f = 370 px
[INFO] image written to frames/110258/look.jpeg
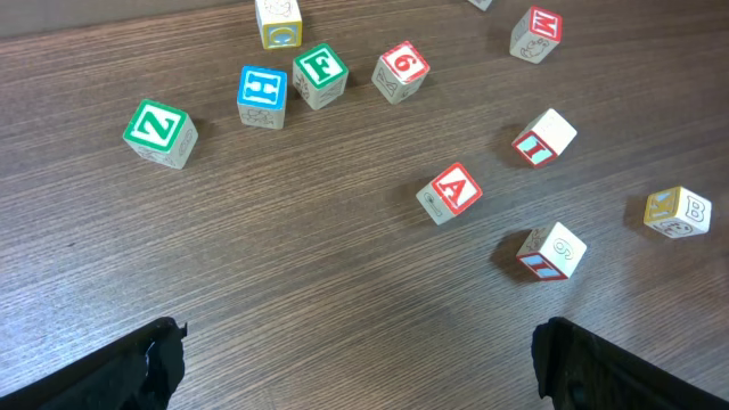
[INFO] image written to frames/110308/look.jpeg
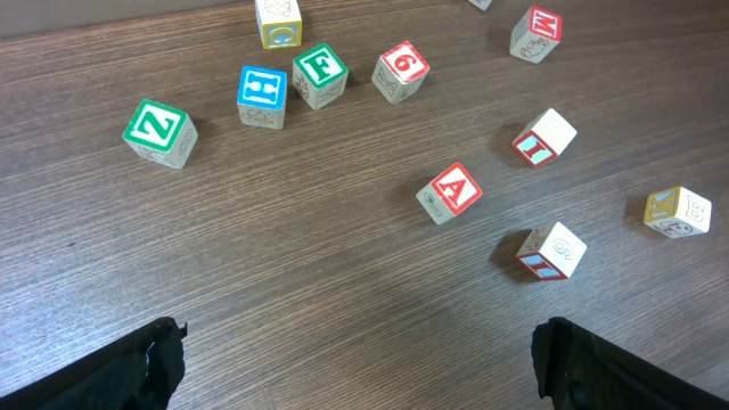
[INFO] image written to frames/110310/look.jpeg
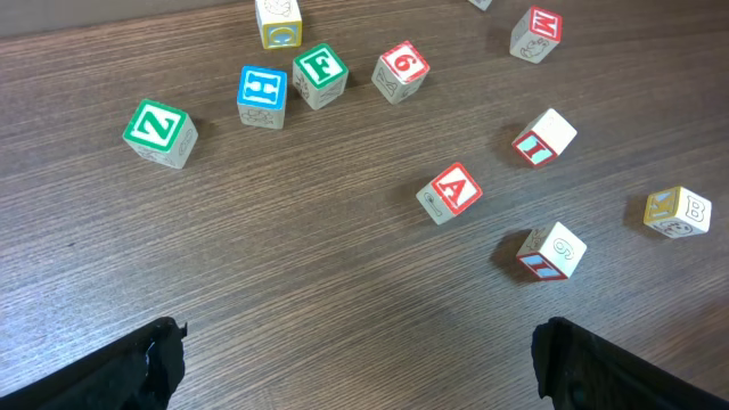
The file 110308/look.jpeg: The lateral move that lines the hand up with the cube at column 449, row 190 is 2.3 in to the right.
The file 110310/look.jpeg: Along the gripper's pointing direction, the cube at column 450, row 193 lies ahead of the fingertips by 6.4 in.
